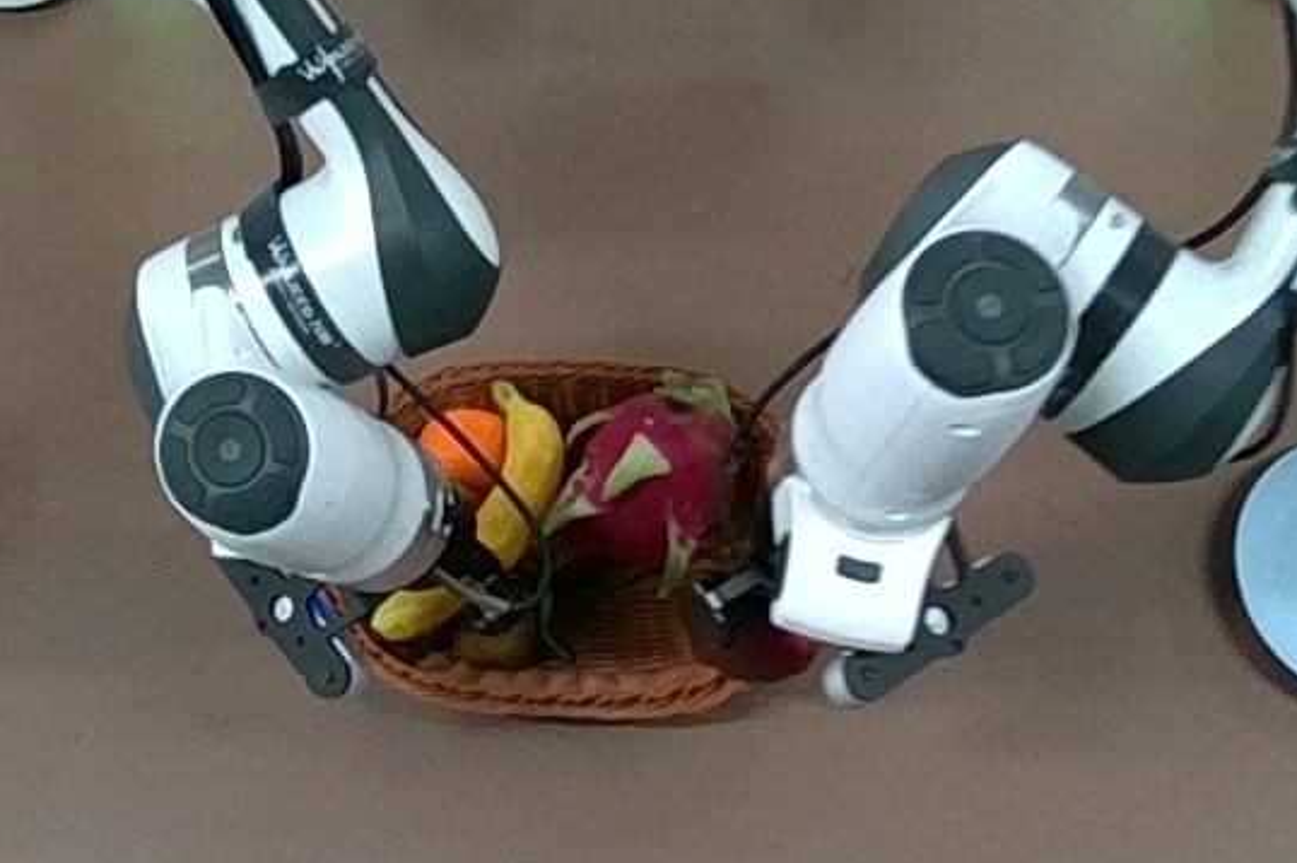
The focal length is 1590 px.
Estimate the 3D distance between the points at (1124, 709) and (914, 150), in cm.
45.5
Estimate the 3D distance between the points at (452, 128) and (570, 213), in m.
0.123
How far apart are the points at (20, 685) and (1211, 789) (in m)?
0.812
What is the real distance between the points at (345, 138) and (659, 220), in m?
0.525
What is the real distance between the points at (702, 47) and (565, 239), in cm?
19.8
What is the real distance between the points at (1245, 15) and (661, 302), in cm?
53.1
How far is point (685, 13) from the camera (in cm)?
127.1
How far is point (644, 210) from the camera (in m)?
1.222
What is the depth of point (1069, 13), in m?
1.277
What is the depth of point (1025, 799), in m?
1.055
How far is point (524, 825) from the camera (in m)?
1.057
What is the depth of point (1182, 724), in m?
1.070
